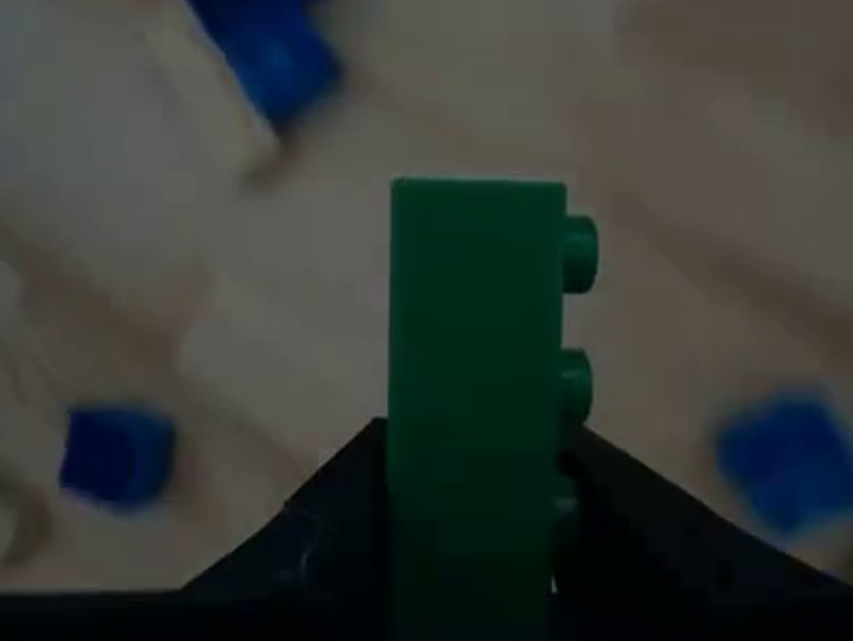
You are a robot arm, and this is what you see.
the blue brick at (791,466) grip opening	3.4cm
depth at the blue brick at (791,466)	20.1cm
